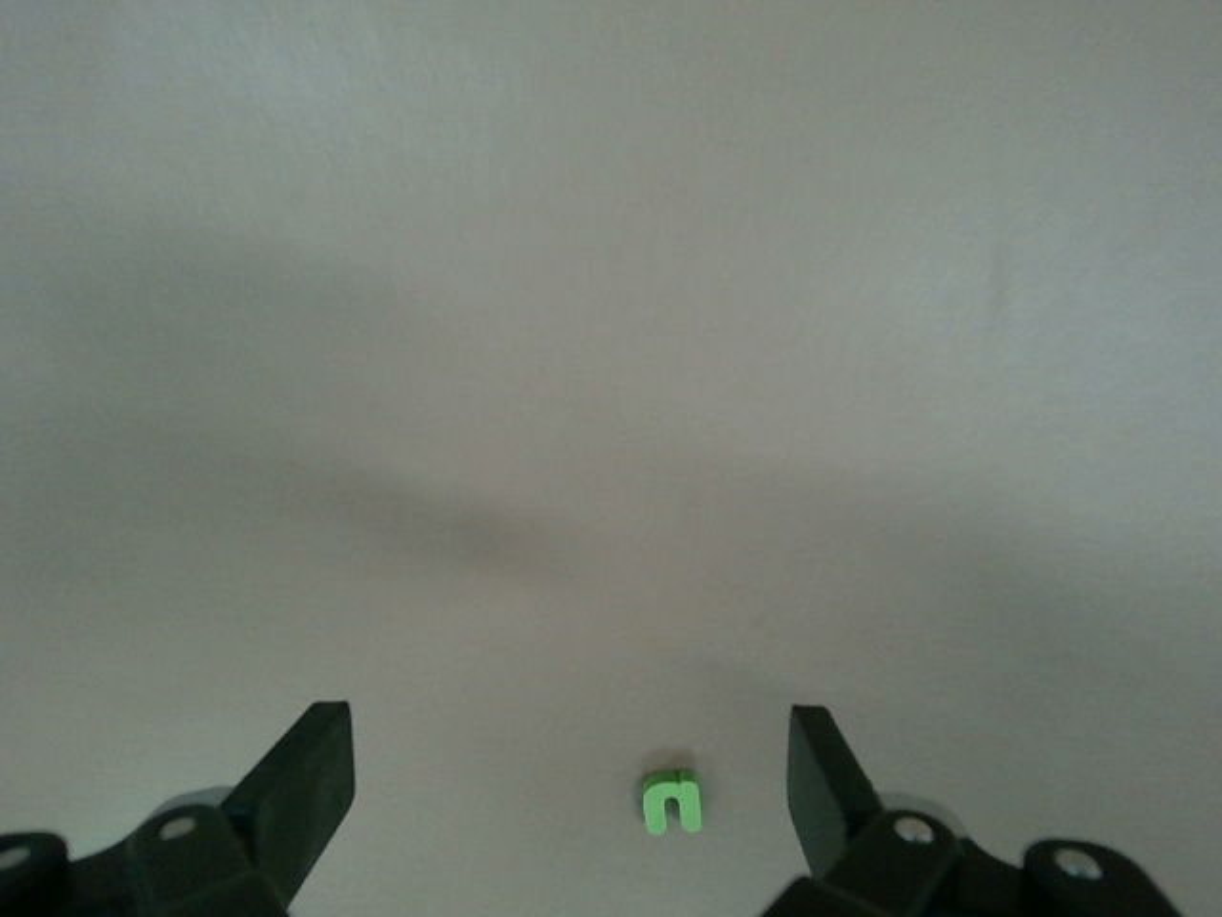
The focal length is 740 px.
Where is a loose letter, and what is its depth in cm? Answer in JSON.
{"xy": [671, 801], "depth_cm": 30.7}
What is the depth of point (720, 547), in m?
0.281
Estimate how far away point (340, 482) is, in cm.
28.2
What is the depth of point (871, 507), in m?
0.275
